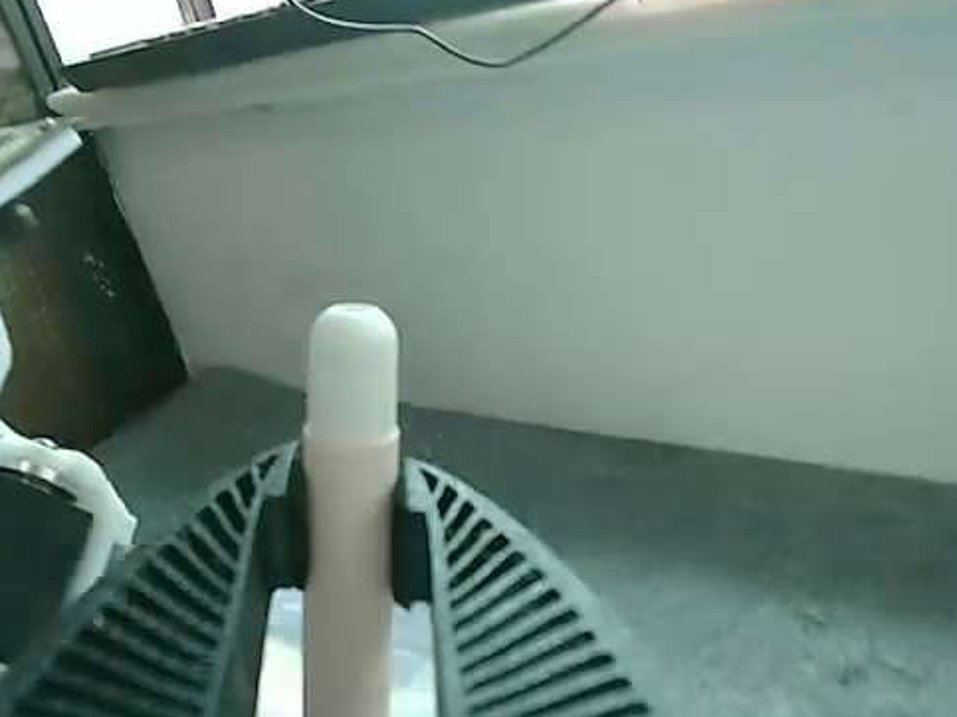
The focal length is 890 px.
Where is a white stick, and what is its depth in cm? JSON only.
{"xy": [349, 430], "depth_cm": 12.0}
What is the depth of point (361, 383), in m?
0.119
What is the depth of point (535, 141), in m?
0.513
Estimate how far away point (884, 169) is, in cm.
41.9
